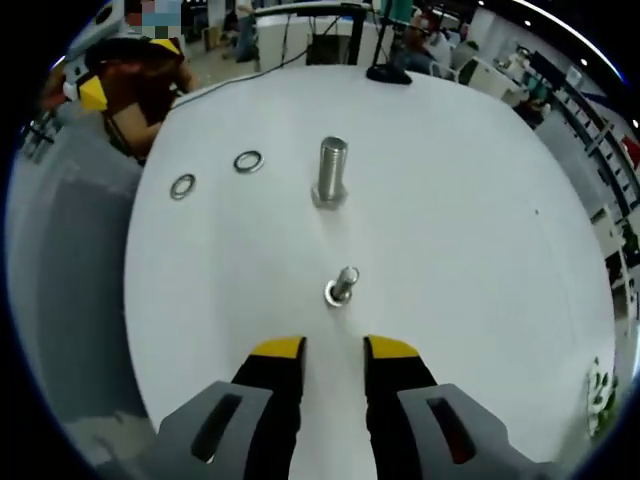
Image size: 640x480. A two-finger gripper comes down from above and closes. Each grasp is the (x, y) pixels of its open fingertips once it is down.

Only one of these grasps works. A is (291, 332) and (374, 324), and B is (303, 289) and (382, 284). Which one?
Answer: B

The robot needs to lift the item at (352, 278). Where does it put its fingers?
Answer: [[322, 276], [362, 299]]

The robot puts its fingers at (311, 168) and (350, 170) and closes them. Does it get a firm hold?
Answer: Yes

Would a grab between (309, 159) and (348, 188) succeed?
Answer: Yes

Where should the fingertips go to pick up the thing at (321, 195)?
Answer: [[306, 156], [359, 187]]

